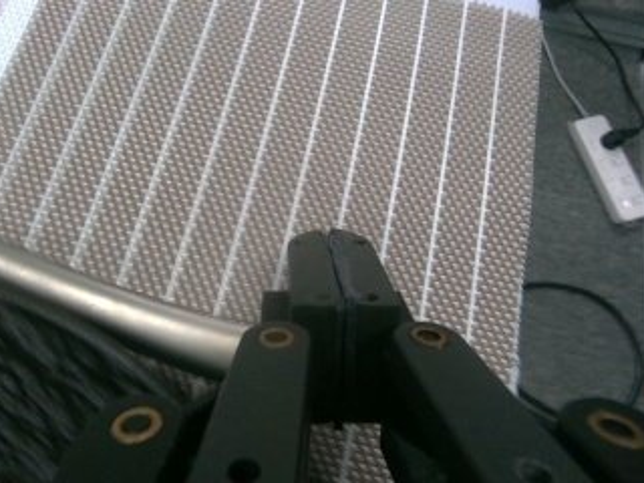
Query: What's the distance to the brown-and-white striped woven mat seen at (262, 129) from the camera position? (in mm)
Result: about 122 mm
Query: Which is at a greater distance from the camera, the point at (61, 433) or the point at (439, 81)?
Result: the point at (439, 81)
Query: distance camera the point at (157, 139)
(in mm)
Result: about 117 mm
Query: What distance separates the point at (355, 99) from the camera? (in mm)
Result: about 129 mm
